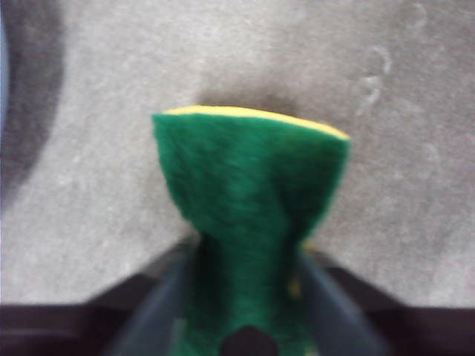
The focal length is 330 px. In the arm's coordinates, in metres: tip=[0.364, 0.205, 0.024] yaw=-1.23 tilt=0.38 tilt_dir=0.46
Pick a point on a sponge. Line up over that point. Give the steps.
Sponge: pixel (253, 174)
Spot straight below the gripper: (243, 240)
Gap right in the image ≈ 0.004 m
Gap up in the image ≈ 0.027 m
Image right, in the arm's axes = (cos(yaw), sin(yaw)) = (cos(-1.23), sin(-1.23)) = (0.334, -0.942)
Image up, in the arm's axes = (-sin(yaw), cos(yaw)) = (0.942, 0.334)
Move = gap right × image right + gap up × image up = 0.004 × (0.334, -0.942) + 0.027 × (0.942, 0.334) = (0.027, 0.005) m
Goal = tip + move = (0.364, 0.205) + (0.027, 0.005) = (0.391, 0.210) m
Distance to move = √(0.027² + 0.005²) = 0.027 m
Lined up before the move (within 0.02 m)? 0.027 ≥ 0.02, so no
